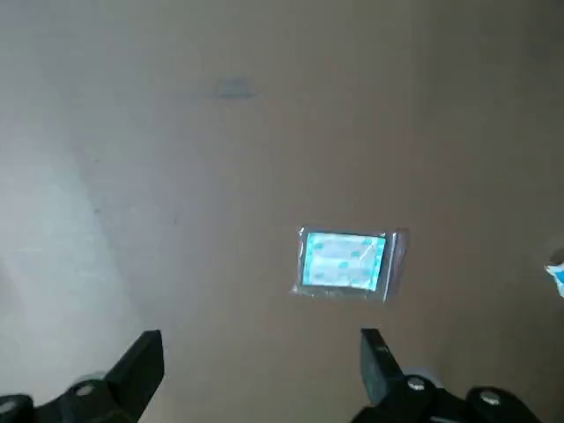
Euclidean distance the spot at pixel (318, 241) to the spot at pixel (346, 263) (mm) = 46
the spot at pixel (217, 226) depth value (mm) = 386
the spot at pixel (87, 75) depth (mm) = 327
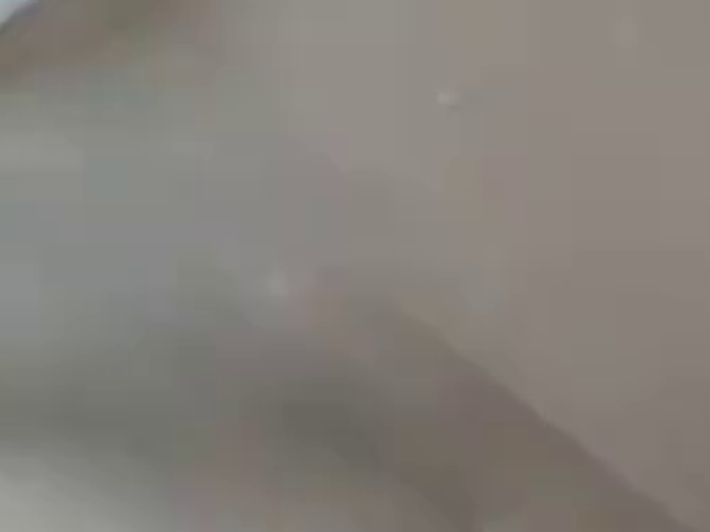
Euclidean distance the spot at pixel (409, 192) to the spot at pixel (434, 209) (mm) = 9
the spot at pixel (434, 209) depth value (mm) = 320
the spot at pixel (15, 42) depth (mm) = 357
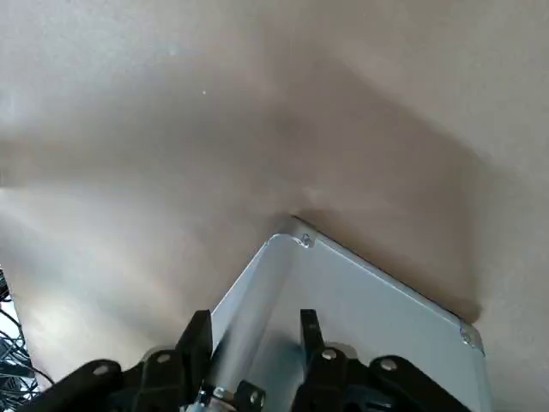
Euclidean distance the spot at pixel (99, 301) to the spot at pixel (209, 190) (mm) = 275
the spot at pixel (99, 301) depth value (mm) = 406
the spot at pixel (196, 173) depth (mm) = 227
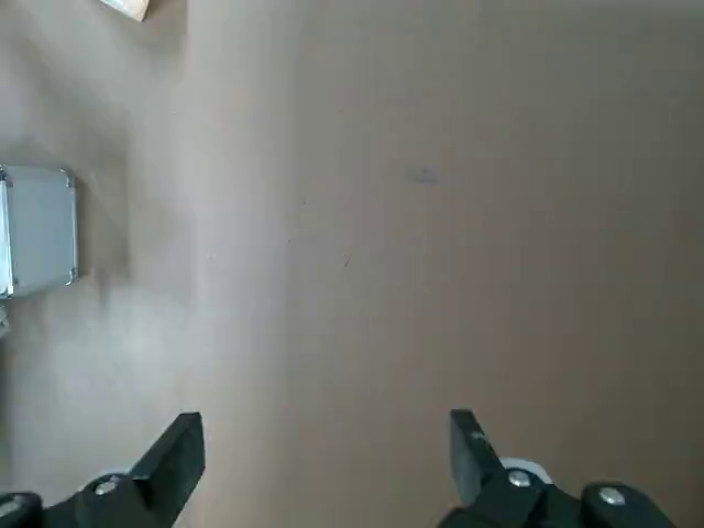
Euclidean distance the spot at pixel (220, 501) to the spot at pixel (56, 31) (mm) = 714
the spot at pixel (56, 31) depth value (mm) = 570
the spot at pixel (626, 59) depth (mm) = 519
